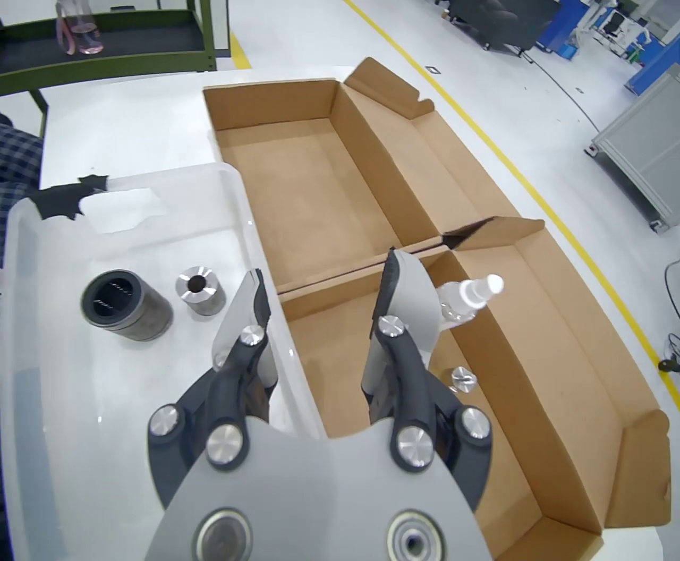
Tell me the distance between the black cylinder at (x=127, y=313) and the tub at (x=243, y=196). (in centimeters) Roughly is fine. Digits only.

14

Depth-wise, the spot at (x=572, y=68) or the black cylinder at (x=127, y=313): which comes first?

black cylinder at (x=127, y=313)

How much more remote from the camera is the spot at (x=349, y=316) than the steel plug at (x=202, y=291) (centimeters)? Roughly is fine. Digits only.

6

